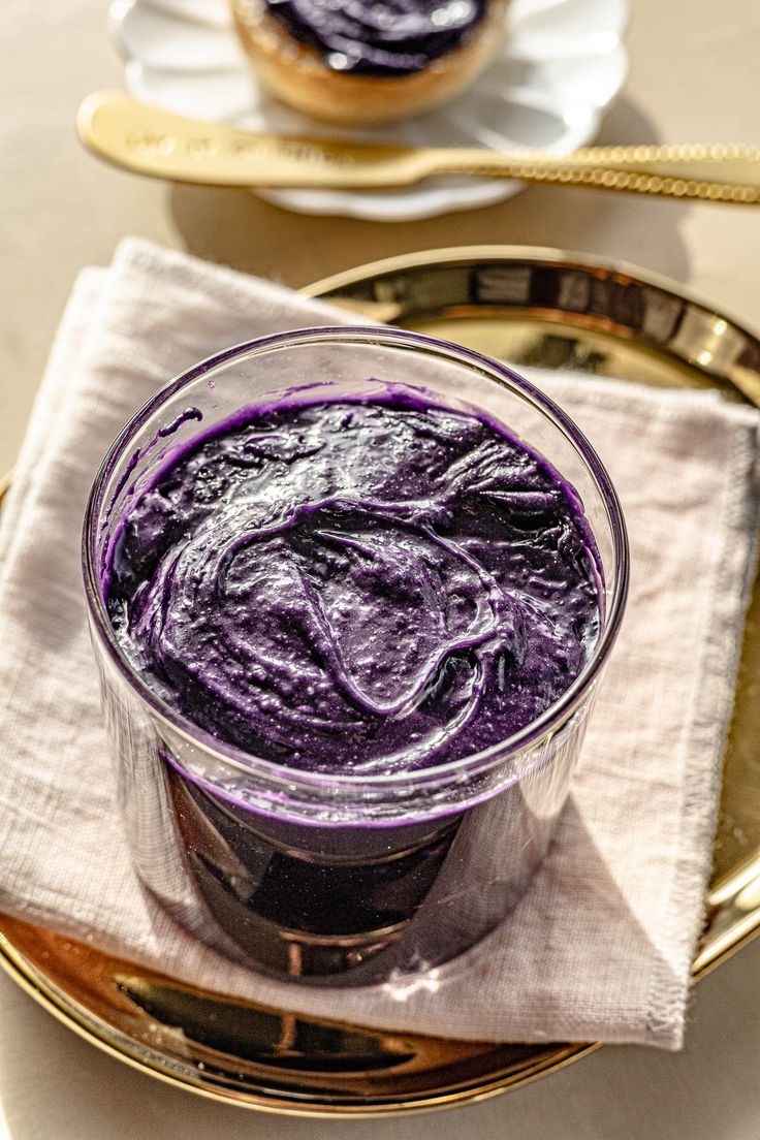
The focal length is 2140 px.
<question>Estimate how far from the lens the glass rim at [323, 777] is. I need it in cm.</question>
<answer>30.7 centimeters</answer>
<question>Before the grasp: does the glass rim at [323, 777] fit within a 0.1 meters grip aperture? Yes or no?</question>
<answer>Yes</answer>
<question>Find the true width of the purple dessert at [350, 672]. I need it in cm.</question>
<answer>7.4 centimeters</answer>
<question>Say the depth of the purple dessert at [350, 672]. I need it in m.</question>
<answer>0.326 meters</answer>
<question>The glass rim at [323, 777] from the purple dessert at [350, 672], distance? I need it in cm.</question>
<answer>2.4 centimeters</answer>
